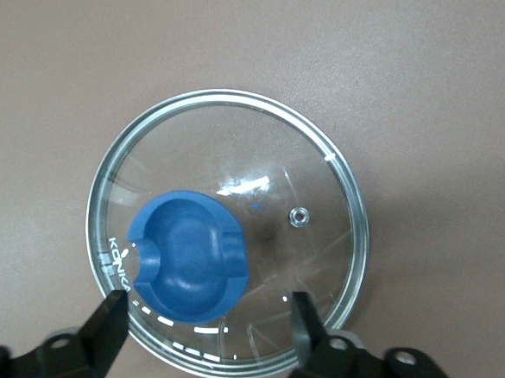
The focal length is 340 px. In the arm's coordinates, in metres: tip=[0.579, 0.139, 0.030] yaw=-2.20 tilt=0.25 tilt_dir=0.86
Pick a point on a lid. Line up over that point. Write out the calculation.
Lid: at (195, 261)
Spot straight below the gripper: (210, 302)
Gap right in the image ≈ -0.003 m
Gap up in the image ≈ 0.024 m
Image right, in the arm's axes = (cos(yaw), sin(yaw)) = (cos(-2.20), sin(-2.20)) = (-0.589, -0.808)
Image up, in the arm's axes = (-sin(yaw), cos(yaw)) = (0.808, -0.589)
Move = gap right × image right + gap up × image up = -0.003 × (-0.589, -0.808) + 0.024 × (0.808, -0.589) = (0.021, -0.012) m
Goal = tip + move = (0.579, 0.139) + (0.021, -0.012) = (0.600, 0.127) m
Length of the move = √(0.021² + (-0.012)²) = 0.024 m
Lined up before moving (within 0.02 m)? 0.024 ≥ 0.02, so no
